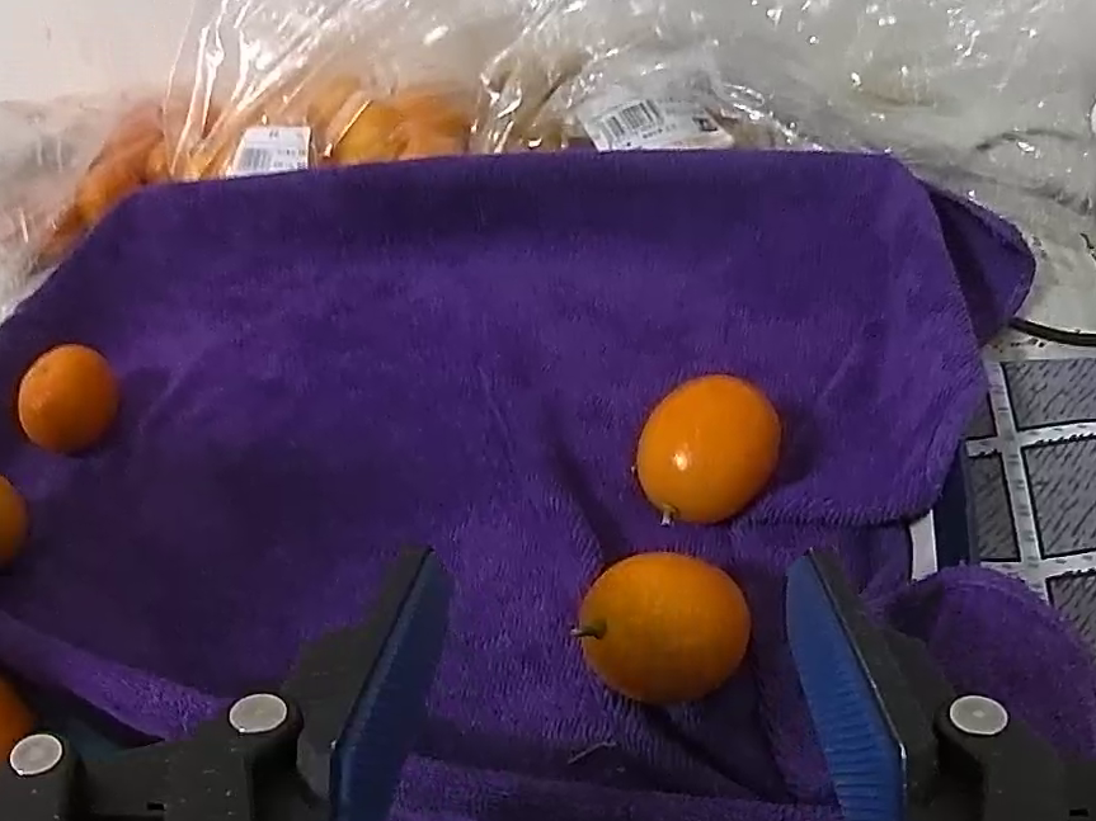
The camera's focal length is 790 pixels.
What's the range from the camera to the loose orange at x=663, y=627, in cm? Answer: I'd estimate 13.9 centimetres.
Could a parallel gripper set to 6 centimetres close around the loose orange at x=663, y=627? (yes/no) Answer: yes
